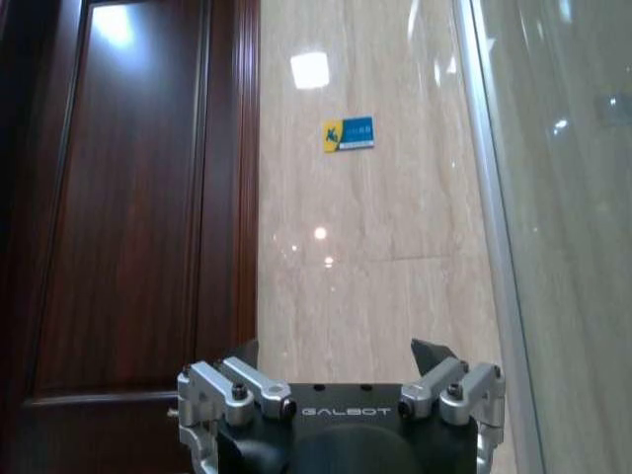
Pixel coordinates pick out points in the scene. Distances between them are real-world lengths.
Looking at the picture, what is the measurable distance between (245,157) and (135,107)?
430 millimetres

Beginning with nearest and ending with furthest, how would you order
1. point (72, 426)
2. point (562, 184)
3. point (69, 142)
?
point (562, 184), point (72, 426), point (69, 142)

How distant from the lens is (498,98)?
26.73 inches

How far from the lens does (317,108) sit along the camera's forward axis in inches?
30.06

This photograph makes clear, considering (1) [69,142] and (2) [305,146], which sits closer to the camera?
(2) [305,146]

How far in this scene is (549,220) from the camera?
0.590 metres

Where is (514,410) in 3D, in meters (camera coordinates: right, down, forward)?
(0.354, 0.228, 0.581)

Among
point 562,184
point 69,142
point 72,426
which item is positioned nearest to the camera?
point 562,184

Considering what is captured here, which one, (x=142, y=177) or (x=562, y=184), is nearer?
(x=562, y=184)

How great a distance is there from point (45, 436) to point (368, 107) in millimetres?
953

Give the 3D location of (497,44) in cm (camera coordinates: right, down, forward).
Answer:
(38.6, -32.4, 69.8)

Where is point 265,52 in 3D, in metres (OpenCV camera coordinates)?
(-0.138, -0.359, 0.807)

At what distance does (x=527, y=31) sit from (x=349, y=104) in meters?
0.398

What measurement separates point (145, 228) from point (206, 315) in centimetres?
25.1

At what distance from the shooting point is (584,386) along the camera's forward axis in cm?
53.4

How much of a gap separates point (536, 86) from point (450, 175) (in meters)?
0.217

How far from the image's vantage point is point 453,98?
0.735m

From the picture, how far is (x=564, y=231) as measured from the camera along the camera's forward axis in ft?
1.931

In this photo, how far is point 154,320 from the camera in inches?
30.87

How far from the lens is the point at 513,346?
0.591 meters

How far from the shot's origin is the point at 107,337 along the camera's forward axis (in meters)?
0.787

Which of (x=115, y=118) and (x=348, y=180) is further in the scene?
(x=115, y=118)

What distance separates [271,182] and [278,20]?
0.338 meters
